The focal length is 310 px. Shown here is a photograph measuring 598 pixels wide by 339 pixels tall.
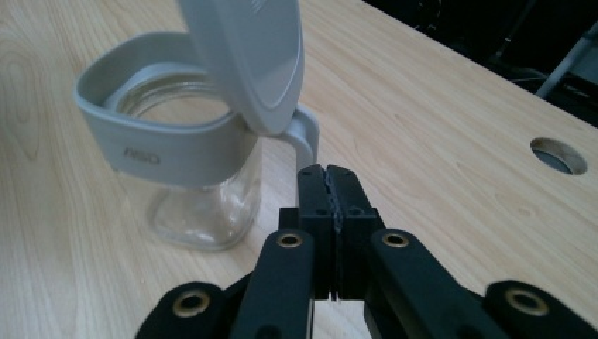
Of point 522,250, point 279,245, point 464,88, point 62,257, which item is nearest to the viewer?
point 279,245

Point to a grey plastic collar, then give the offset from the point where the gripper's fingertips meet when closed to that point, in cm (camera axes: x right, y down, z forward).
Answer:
[165, 149], offset (-6.3, -1.5, 1.1)

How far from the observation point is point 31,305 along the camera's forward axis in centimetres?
16.6

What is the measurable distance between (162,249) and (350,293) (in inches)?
6.10

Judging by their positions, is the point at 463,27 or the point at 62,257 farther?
the point at 463,27

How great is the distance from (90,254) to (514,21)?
2.11m

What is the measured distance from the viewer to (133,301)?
6.78 inches

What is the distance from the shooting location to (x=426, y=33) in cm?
170.0

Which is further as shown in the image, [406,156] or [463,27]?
[463,27]

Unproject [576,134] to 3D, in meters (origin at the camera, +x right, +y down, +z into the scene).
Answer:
(0.289, -0.036, 0.317)

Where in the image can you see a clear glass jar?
[205,202]

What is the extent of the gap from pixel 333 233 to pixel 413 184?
7.48 inches

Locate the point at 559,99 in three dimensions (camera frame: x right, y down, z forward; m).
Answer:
(1.288, -0.343, 1.503)

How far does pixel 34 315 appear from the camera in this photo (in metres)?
0.16

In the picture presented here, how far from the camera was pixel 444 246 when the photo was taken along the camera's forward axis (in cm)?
21.5

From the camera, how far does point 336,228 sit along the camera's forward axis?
0.08 meters

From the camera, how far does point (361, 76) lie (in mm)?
350

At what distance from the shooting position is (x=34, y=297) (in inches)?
6.65

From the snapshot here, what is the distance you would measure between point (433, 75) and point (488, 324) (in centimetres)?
37.3
